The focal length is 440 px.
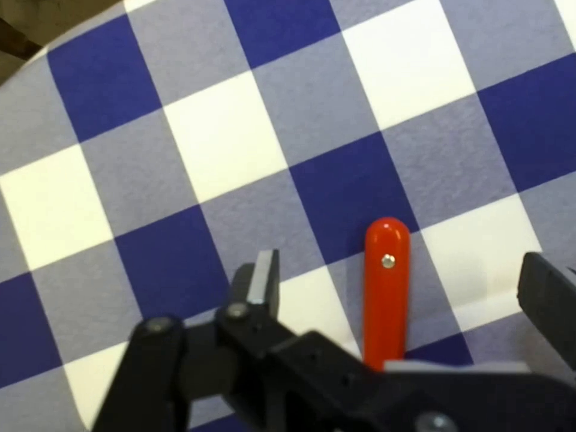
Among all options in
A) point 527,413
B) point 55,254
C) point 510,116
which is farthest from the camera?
point 55,254

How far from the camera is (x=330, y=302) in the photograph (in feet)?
0.586

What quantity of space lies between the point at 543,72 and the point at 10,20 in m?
1.168

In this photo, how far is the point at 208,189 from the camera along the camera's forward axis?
18.7cm

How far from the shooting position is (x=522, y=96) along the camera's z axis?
0.169 m

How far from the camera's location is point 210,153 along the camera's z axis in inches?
7.36

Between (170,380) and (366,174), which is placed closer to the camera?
(170,380)

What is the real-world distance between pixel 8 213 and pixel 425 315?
0.601 feet

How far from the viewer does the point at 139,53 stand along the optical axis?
192 mm

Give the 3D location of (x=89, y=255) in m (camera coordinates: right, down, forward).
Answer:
(-0.085, 0.017, 0.195)

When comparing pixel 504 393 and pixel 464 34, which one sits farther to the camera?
pixel 464 34

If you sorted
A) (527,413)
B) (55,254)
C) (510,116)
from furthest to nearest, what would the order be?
(55,254), (510,116), (527,413)

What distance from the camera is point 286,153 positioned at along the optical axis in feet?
0.598

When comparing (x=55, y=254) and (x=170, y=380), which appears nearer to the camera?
(x=170, y=380)

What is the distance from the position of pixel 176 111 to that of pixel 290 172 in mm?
55

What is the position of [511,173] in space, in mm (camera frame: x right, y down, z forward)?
(88, -17, 169)

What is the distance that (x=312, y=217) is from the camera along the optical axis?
0.591 feet

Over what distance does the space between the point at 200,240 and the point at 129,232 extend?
0.031m

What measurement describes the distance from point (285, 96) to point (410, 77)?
52mm

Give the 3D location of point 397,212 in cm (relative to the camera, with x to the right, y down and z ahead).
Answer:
(4.4, -0.1, 17.5)

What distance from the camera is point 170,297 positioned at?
0.189 meters

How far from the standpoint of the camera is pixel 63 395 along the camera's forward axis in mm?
196
